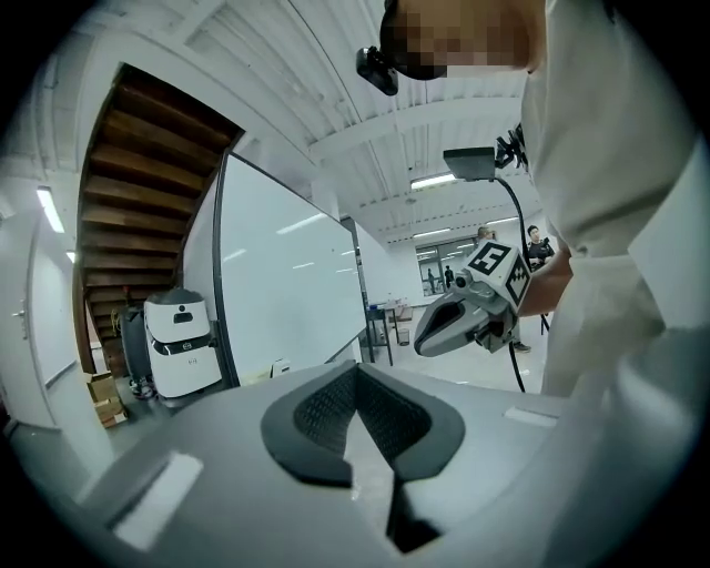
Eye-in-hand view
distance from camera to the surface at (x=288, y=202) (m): 0.73
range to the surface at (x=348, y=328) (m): 1.11
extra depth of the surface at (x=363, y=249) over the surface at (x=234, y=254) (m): 4.23
